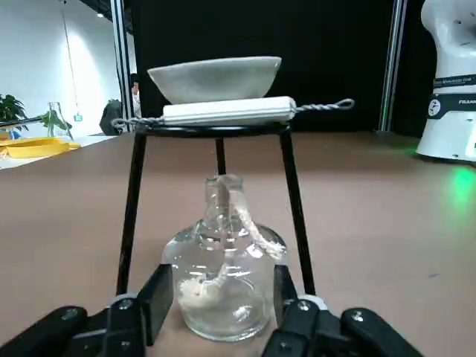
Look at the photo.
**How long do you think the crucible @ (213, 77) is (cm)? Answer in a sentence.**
At its longest, the crucible @ (213, 77) measures roughly 5.5 centimeters.

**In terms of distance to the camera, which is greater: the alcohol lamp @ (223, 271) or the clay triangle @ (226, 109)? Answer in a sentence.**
Of the alcohol lamp @ (223, 271) and the clay triangle @ (226, 109), the more remote from the camera is the alcohol lamp.

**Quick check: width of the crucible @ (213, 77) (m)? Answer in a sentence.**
The real width of the crucible @ (213, 77) is roughly 0.016 meters.

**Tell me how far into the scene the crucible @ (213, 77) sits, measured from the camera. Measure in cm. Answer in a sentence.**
The camera sees the crucible @ (213, 77) at a depth of 11.7 centimeters.

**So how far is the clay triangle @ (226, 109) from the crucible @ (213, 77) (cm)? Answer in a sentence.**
The 3D distance between the clay triangle @ (226, 109) and the crucible @ (213, 77) comes to 1.4 centimeters.

